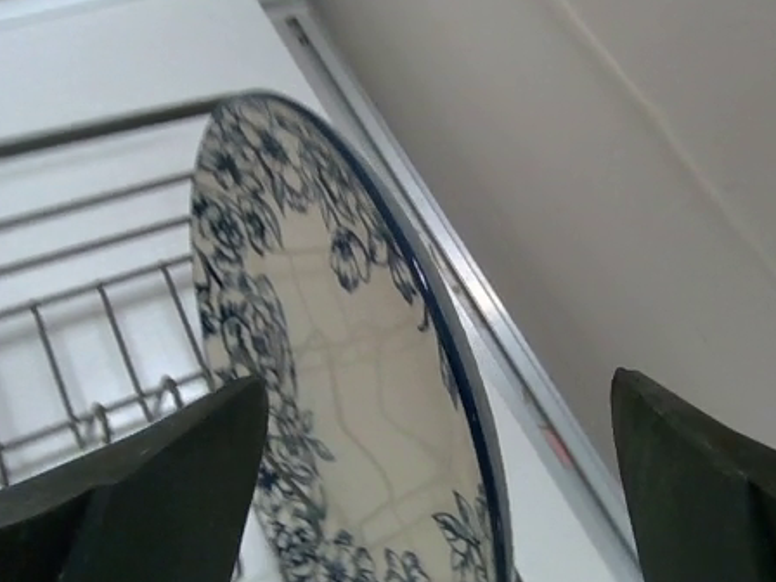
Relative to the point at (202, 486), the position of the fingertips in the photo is higher.
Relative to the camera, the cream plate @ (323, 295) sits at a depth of 9.4 in.
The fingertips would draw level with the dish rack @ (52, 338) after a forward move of 4.7 in.
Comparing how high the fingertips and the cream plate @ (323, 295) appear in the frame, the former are lower.
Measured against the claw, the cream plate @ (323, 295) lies left.
